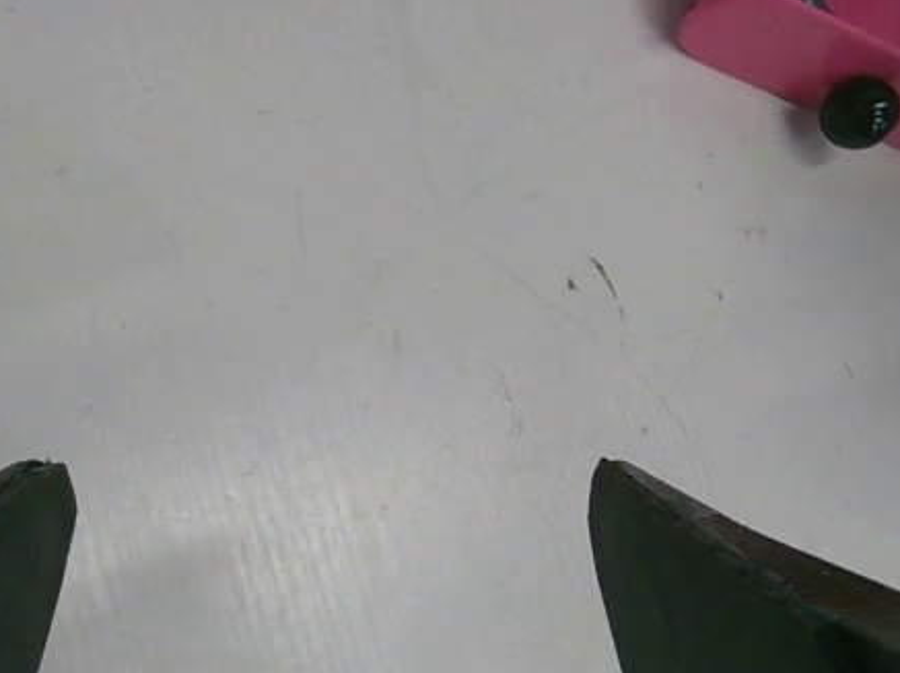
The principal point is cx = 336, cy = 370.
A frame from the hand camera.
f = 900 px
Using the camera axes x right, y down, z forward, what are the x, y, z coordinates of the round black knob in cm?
(22.1, -11.0, 37.4)
